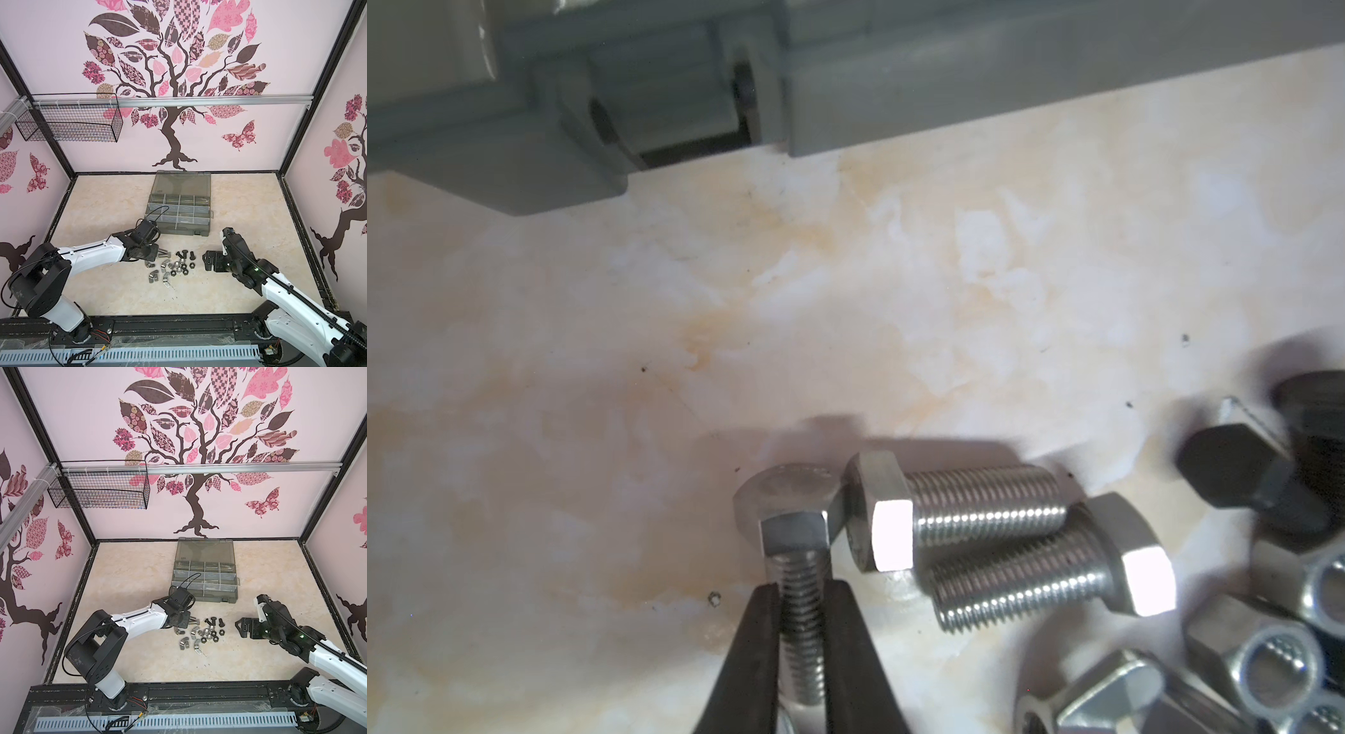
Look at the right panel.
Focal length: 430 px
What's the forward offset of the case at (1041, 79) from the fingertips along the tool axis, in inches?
1.8 in
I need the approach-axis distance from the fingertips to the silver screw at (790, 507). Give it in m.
0.006 m
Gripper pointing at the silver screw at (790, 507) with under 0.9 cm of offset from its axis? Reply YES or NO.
NO
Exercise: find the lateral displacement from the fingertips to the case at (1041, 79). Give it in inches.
2.1 in right
